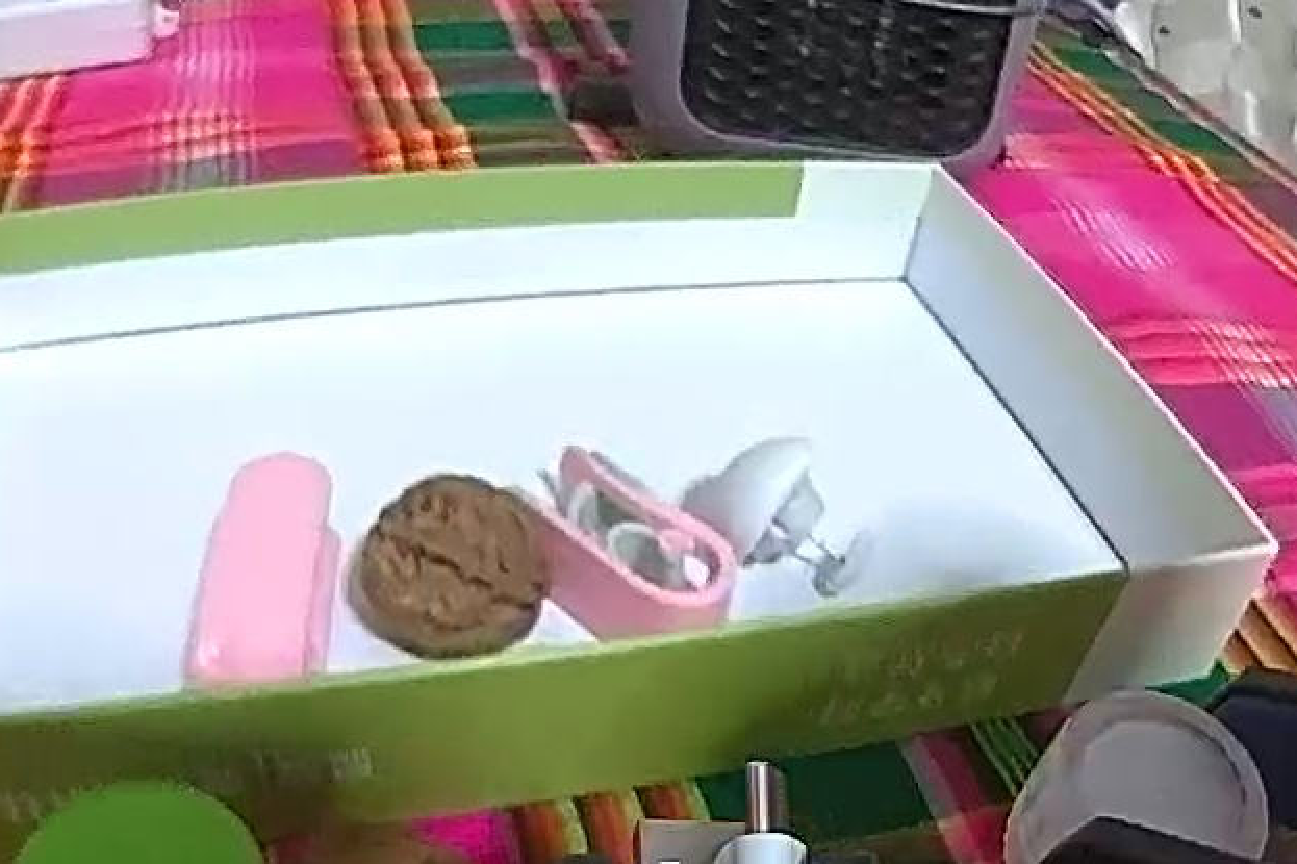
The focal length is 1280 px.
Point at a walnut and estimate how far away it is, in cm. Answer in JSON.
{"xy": [448, 569], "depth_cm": 20.0}
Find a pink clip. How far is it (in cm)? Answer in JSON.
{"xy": [642, 569], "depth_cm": 22.4}
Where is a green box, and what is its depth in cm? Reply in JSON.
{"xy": [506, 767], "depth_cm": 18.5}
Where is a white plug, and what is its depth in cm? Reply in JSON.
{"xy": [777, 496], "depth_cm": 22.6}
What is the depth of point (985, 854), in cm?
20.1
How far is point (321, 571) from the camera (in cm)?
19.7
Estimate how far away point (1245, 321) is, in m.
0.355
